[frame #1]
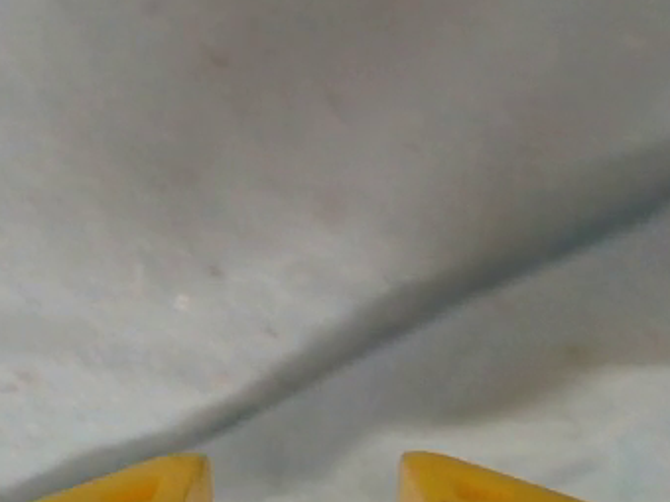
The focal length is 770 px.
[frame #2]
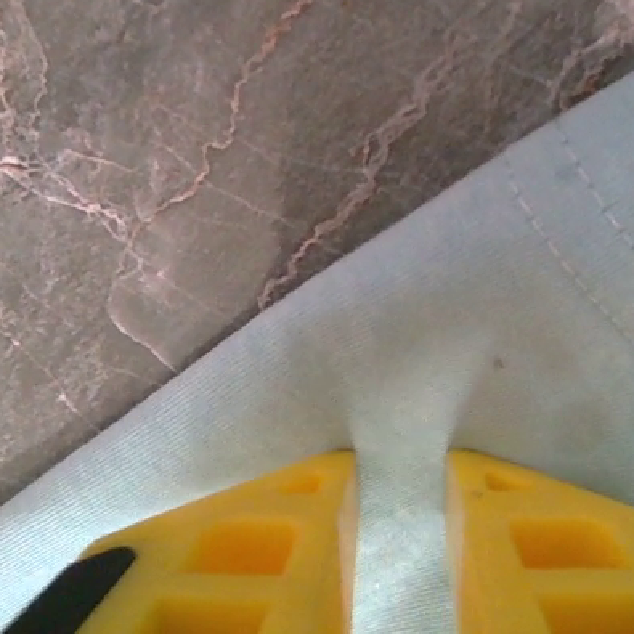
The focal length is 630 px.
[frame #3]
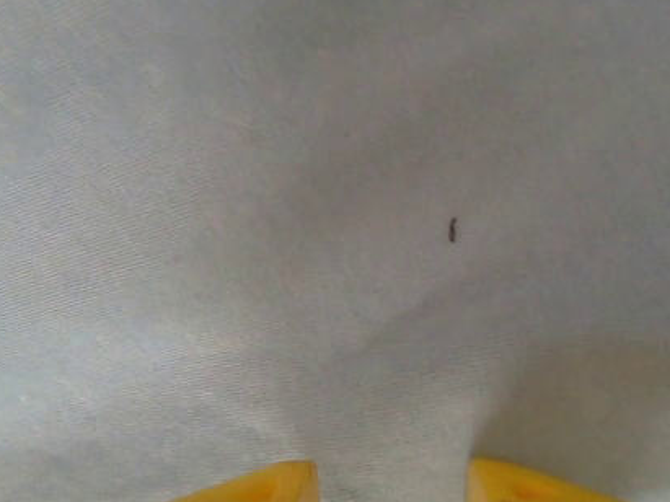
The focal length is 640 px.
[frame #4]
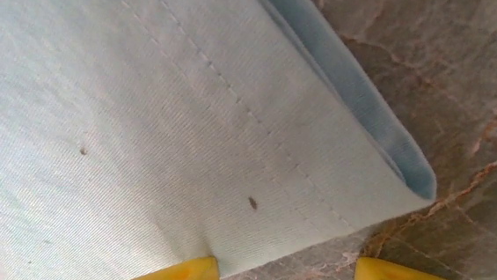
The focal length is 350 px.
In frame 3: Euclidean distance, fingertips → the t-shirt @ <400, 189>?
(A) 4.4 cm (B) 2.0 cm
(A) 4.4 cm
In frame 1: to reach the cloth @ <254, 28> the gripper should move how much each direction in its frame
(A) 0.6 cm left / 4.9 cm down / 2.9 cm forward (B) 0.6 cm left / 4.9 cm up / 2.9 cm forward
(B) 0.6 cm left / 4.9 cm up / 2.9 cm forward
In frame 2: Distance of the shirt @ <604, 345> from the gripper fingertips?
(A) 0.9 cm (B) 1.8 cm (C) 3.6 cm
(C) 3.6 cm
